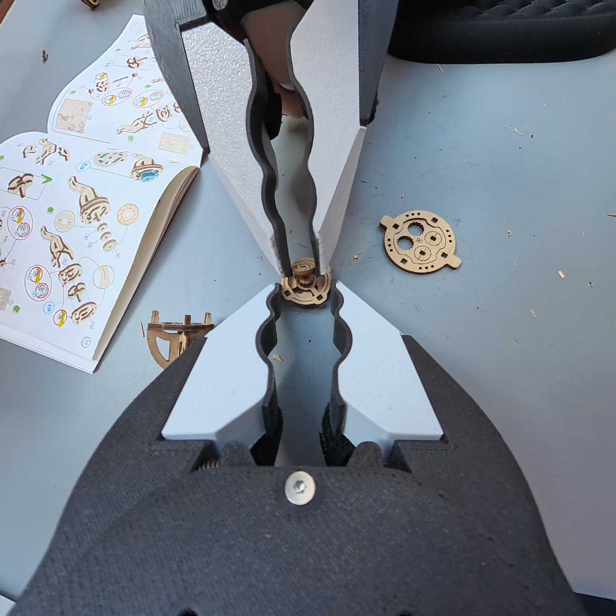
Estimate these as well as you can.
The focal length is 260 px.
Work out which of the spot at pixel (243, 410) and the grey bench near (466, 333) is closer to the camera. spot at pixel (243, 410)
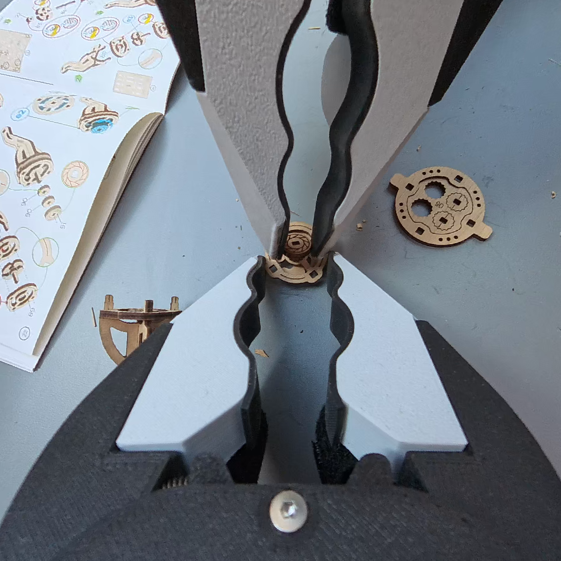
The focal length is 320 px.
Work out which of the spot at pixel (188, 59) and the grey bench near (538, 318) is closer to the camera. spot at pixel (188, 59)
